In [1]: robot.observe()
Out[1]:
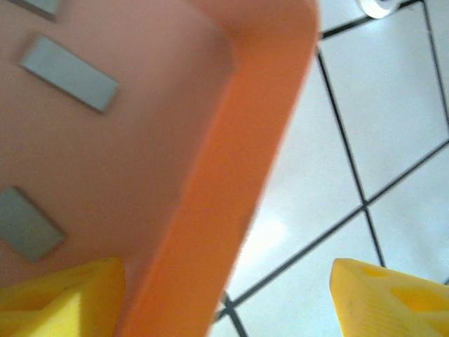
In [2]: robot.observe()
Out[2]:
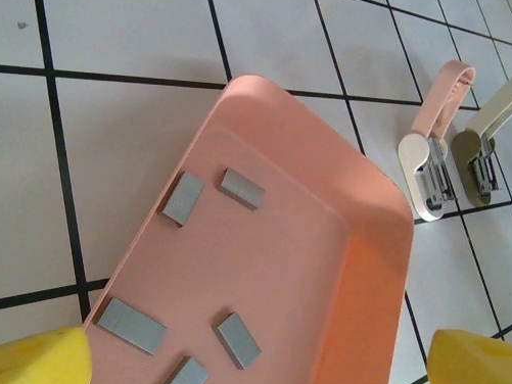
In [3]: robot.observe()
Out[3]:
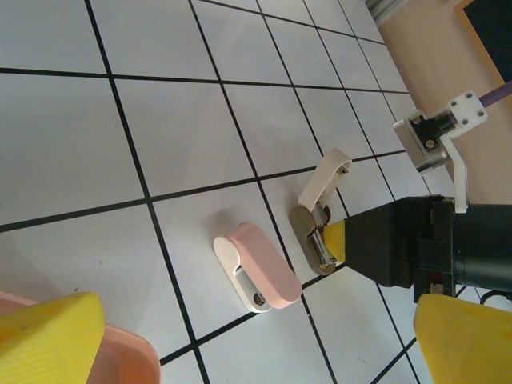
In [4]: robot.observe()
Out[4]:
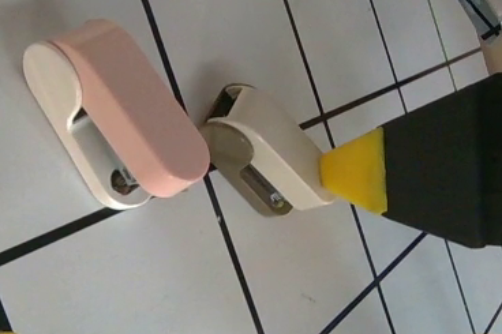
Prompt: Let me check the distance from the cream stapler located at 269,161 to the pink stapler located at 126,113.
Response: Around 0.079 m

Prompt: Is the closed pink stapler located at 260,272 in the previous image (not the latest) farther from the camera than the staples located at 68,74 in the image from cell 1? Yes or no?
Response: Yes

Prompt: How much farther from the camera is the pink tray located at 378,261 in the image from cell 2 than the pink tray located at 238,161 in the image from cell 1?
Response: 0.132 m

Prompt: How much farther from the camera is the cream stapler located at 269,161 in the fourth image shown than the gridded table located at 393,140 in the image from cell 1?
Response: 0.051 m

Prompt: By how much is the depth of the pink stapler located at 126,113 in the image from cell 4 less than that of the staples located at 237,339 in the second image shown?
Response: 0.027 m

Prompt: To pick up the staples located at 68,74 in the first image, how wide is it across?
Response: Around 0.012 m

